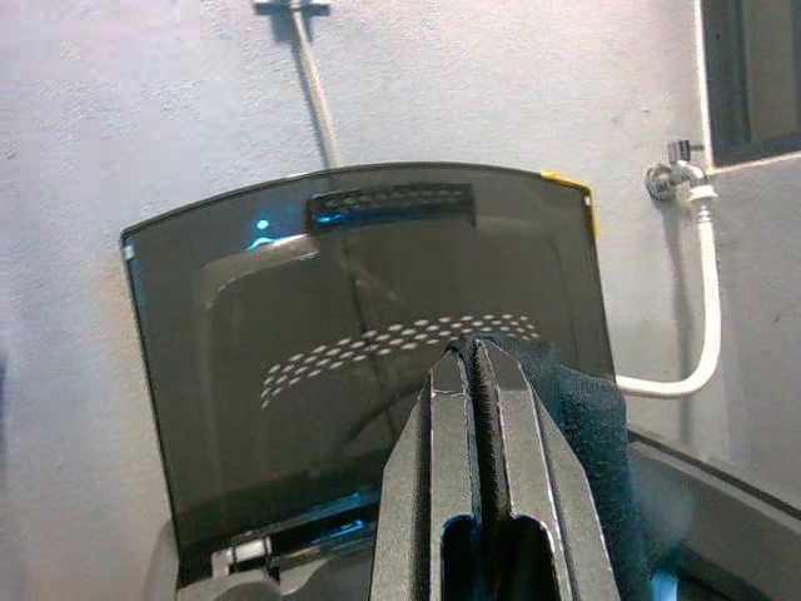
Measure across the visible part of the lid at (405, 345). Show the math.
Real size ≈ 43.0 cm
Opposite edges: (152, 392), (602, 310)
Size in pixels = √((602 − 152)² + (392 − 310)²) = 457 px
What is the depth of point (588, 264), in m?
0.530
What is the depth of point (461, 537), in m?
0.066
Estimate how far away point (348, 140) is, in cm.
59.3
